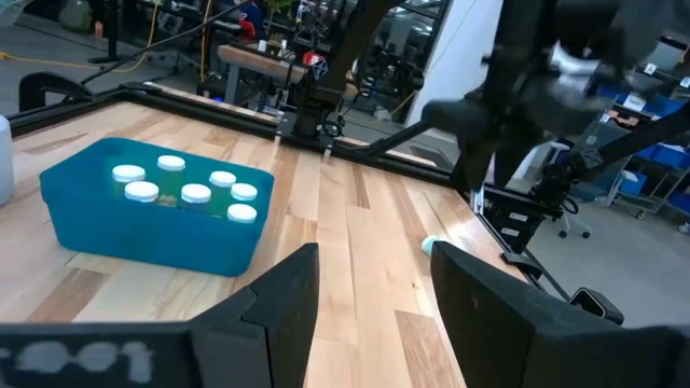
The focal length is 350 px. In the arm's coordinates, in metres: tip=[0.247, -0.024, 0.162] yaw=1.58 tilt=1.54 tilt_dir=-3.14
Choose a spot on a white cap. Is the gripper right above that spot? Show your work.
White cap: at (140, 190)
Going straight down, the gripper lands: below the image
Offset right in the image ≈ -0.174 m
Offset up in the image ≈ 0.198 m
Image right, in the arm's axes = (cos(yaw), sin(yaw)) = (cos(1.58), sin(1.58)) = (-0.009, 1.000)
Image up, in the arm's axes = (-sin(yaw), cos(yaw)) = (-1.000, -0.009)
Move = offset right × image right + offset up × image up = -0.174 × (-0.009, 1.000) + 0.198 × (-1.000, -0.009) = (-0.196, -0.176) m
New position = tip + move = (0.247, -0.024) + (-0.196, -0.176) = (0.051, -0.200) m
Distance to move = √((-0.196)² + (-0.176)²) = 0.263 m
Lined up (within 0.02 m)? 0.263 ≥ 0.02, so no
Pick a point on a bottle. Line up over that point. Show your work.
Bottle: at (195, 192)
Going straight down, the gripper lands: below the image
Offset right in the image ≈ -0.133 m
Offset up in the image ≈ 0.218 m
Image right, in the arm's axes = (cos(yaw), sin(yaw)) = (cos(1.58), sin(1.58)) = (-0.009, 1.000)
Image up, in the arm's axes = (-sin(yaw), cos(yaw)) = (-1.000, -0.009)
Move = offset right × image right + offset up × image up = -0.133 × (-0.009, 1.000) + 0.218 × (-1.000, -0.009) = (-0.217, -0.135) m
New position = tip + move = (0.247, -0.024) + (-0.217, -0.135) = (0.030, -0.159) m
Distance to move = √((-0.217)² + (-0.135)²) = 0.256 m
Lined up before moving (within 0.02 m)? 0.256 ≥ 0.02, so no
